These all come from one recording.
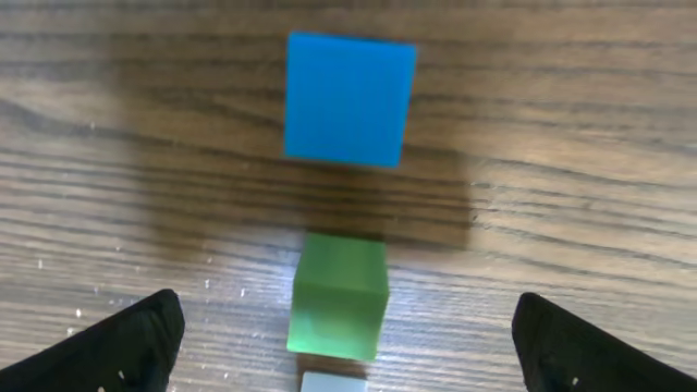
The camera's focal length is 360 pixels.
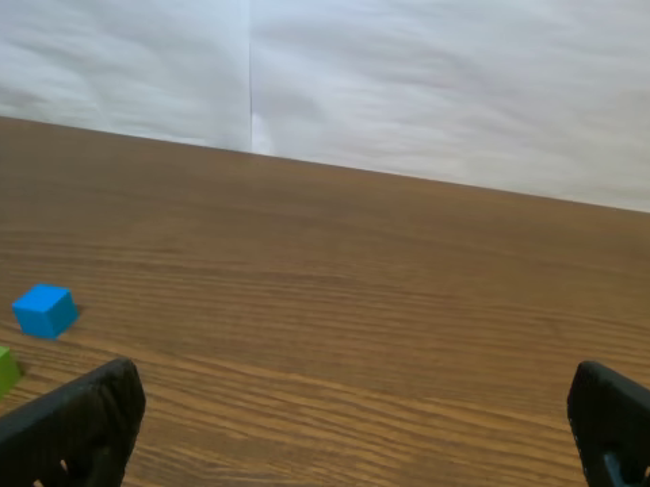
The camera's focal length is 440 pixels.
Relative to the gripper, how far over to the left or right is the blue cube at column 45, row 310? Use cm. 22.2 centimeters left.
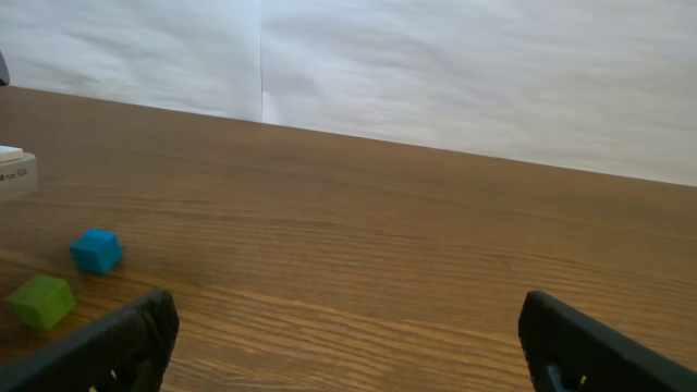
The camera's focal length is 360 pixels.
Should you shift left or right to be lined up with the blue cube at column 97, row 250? Left.
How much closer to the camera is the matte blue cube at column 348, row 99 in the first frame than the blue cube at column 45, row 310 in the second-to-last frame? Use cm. 23.4 centimeters.
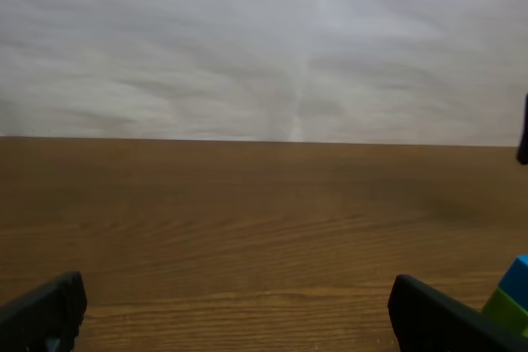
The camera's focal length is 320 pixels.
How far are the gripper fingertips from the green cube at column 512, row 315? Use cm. 23.9 centimeters.
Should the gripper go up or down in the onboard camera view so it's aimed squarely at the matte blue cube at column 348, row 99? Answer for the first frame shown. Up.
